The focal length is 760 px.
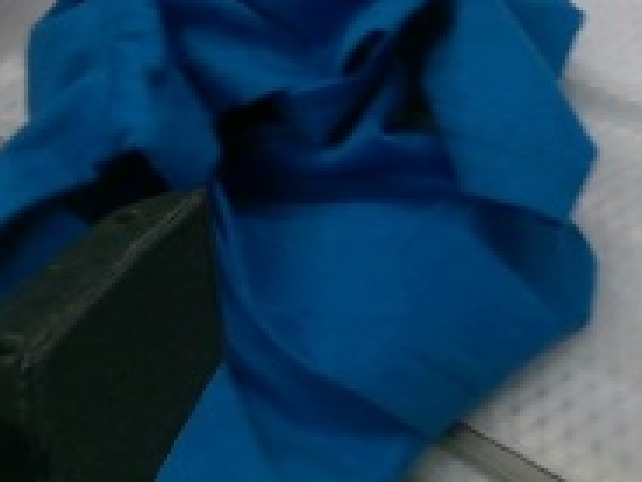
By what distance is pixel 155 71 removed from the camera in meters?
0.17

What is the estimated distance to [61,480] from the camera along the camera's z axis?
0.07m

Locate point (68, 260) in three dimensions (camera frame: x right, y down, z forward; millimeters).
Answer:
(-24, 2, 82)

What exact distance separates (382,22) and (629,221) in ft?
0.28

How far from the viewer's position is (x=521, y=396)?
0.17m

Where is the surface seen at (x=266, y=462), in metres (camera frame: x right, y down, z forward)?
(-0.010, 0.043, 0.159)

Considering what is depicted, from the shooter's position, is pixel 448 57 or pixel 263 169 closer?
pixel 448 57

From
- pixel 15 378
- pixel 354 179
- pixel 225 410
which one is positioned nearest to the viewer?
pixel 15 378

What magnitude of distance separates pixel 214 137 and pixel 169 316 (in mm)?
97

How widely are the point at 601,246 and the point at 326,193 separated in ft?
0.24

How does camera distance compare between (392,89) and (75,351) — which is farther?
(392,89)

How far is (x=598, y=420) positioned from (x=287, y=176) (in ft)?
0.31

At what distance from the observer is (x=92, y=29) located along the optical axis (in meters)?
0.19

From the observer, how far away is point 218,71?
18.2 centimetres

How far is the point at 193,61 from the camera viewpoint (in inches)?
7.17

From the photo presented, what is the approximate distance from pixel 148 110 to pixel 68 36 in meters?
0.04

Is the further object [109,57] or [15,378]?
[109,57]

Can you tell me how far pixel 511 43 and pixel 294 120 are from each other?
5.5 centimetres

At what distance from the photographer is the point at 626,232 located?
195 mm

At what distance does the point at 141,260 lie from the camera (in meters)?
0.08

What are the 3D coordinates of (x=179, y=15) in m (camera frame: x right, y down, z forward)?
(-0.032, -0.053, 0.183)

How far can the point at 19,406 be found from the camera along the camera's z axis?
0.07 m

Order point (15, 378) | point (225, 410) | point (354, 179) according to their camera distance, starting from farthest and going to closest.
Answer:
point (354, 179) → point (225, 410) → point (15, 378)
